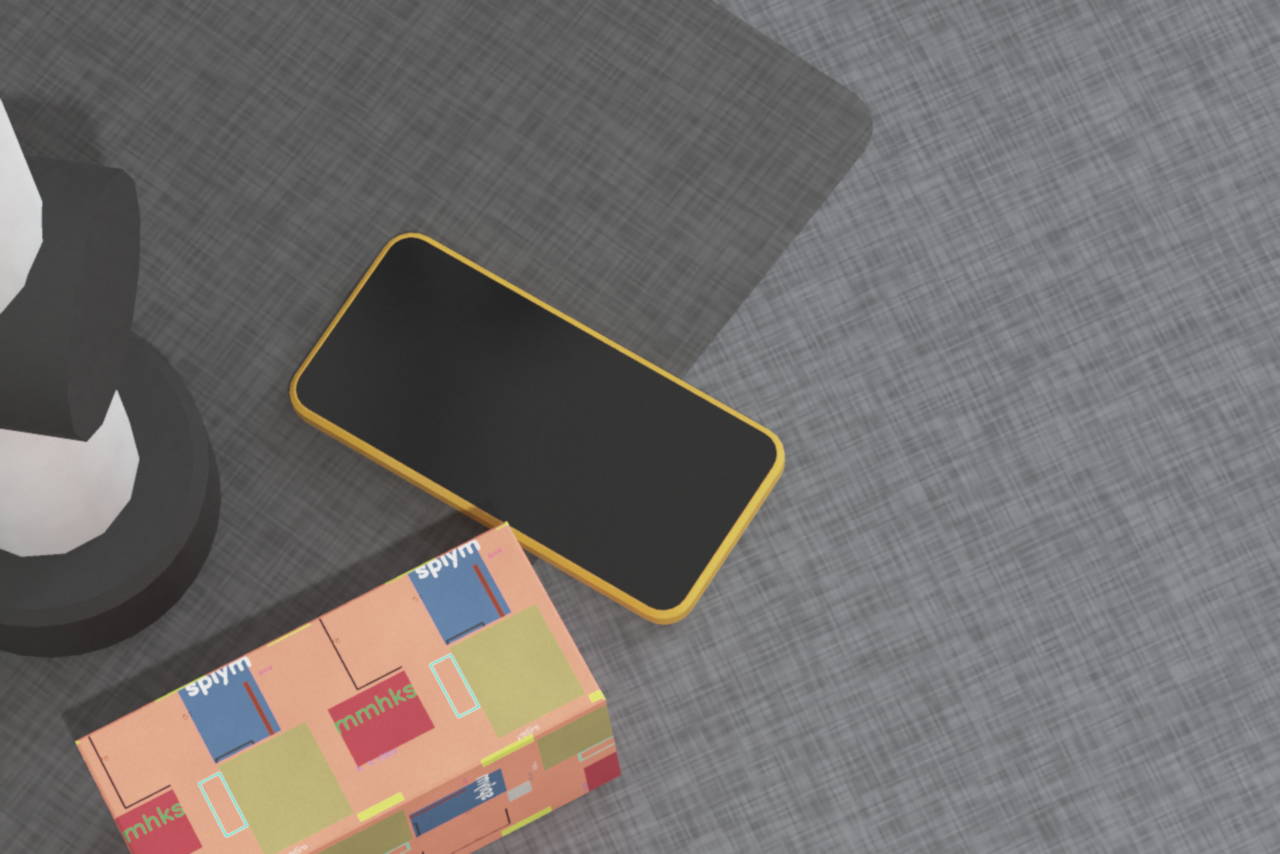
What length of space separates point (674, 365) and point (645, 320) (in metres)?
0.017

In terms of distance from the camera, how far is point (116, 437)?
158.7 cm

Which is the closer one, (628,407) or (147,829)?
(147,829)

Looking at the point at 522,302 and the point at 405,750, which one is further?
the point at 522,302

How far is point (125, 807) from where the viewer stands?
5.071 feet

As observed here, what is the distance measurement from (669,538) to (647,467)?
0.078 ft

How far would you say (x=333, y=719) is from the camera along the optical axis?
155.2cm

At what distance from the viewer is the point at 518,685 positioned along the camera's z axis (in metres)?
1.552

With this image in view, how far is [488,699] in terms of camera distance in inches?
61.06

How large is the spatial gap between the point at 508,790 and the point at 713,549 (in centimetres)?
10.5

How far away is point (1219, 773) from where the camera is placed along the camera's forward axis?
1602 mm

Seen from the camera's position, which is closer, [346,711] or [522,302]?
[346,711]

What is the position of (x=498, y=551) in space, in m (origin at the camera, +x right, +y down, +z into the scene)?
(-0.040, 0.036, 1.567)

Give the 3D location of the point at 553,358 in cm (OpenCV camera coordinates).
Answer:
(-2.6, -2.1, 165.5)

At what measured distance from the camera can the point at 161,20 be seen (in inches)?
67.51

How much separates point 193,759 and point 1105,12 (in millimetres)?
378

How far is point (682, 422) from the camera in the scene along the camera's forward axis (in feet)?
5.395

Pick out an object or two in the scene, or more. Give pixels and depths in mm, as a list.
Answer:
- box (372, 725): 1550 mm
